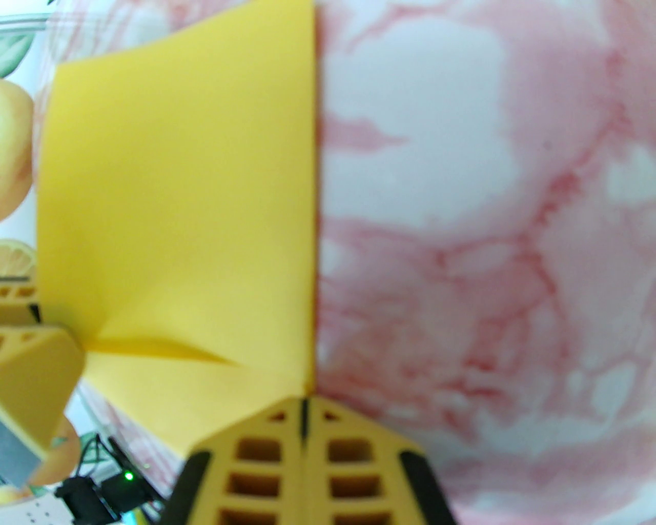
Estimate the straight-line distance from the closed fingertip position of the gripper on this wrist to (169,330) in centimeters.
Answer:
5.4

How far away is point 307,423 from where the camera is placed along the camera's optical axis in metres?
0.074

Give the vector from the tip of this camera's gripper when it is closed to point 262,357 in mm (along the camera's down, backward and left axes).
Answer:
(-19, -4, 16)

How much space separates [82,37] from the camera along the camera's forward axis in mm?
178

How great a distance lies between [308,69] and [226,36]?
28 mm

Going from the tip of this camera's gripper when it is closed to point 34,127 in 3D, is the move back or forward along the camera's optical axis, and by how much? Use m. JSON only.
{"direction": "forward", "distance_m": 0.282}

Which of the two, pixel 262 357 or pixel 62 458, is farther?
pixel 62 458

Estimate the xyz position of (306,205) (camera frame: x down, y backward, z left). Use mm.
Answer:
(-10, -79, 1)

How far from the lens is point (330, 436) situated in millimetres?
69

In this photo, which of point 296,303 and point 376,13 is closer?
point 376,13

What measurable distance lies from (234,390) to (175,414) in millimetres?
37

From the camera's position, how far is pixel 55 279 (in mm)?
91

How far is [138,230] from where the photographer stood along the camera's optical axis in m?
0.098

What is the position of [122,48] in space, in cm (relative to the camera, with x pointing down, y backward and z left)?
(-10.2, -13.0, 9.5)

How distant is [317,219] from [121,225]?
66 millimetres

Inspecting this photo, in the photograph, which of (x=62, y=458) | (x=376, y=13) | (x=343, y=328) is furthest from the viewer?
(x=62, y=458)

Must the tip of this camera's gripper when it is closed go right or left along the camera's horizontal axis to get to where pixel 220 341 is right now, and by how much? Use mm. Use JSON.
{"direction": "left", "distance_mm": 29}

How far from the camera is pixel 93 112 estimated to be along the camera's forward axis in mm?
93

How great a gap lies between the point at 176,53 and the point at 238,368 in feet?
0.321

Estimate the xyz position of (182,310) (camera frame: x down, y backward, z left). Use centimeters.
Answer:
(1.9, -10.0, 3.9)

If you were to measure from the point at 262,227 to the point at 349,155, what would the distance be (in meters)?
0.028

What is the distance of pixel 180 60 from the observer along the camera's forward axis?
8.4cm

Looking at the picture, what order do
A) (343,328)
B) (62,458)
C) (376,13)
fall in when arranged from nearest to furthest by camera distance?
(376,13), (343,328), (62,458)

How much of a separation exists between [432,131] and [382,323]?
42 millimetres

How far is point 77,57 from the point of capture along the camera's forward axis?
0.186m

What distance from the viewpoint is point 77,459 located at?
0.498 m

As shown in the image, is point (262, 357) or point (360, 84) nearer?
point (360, 84)
